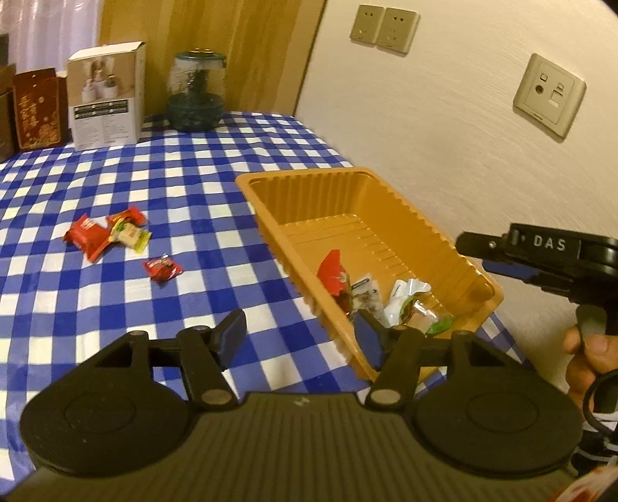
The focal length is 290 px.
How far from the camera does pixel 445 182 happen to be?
1.283 feet

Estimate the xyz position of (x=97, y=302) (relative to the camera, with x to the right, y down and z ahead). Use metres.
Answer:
(-0.195, 0.057, 0.222)

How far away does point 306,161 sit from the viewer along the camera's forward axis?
0.53 m

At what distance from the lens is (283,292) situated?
291mm

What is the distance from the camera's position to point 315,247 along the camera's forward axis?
35.4 cm

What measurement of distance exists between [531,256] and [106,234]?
38.0cm

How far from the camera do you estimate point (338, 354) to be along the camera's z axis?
24.9 cm

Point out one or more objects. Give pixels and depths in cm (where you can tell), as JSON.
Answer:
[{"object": "small red candy", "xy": [162, 267], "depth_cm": 25.8}, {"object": "orange tray", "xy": [390, 216], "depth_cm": 38.3}, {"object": "checked tabletop", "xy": [162, 174], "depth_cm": 40.0}, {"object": "glass jar", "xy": [197, 93]}, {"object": "red packet", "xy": [86, 236], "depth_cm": 25.1}]

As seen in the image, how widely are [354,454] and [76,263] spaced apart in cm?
32.8

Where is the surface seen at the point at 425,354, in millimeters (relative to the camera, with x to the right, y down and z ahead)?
(42, 37, 85)

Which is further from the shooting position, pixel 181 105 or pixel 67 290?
pixel 181 105

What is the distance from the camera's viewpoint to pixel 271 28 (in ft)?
1.74

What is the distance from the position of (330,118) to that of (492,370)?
25.02 inches

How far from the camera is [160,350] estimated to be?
0.08 m

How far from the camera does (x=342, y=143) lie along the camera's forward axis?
58.9cm

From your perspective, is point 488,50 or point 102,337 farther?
point 488,50

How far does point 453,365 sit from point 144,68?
0.66 meters

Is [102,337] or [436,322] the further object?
[436,322]
